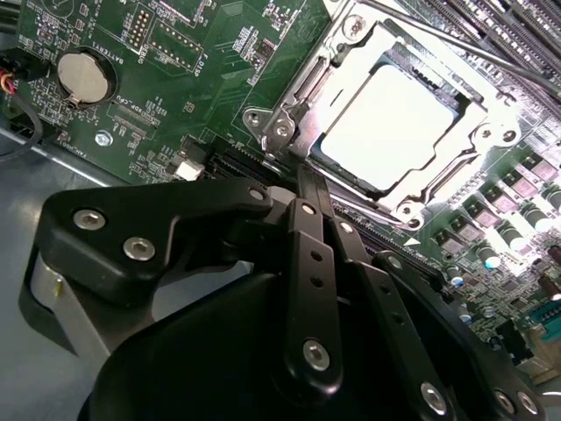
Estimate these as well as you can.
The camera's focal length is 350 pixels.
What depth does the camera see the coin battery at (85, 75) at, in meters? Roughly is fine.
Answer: About 0.14m.
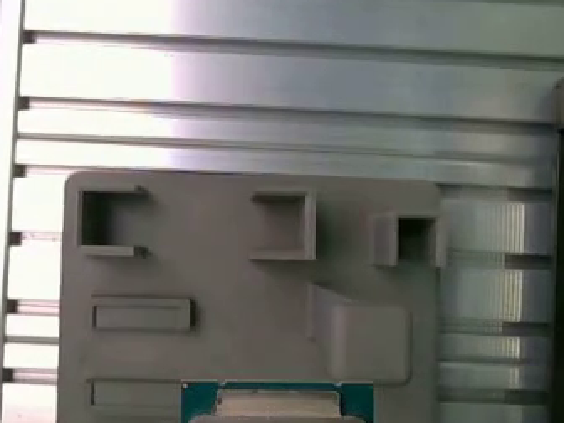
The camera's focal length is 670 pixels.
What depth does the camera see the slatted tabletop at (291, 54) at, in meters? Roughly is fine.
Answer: About 0.40m.
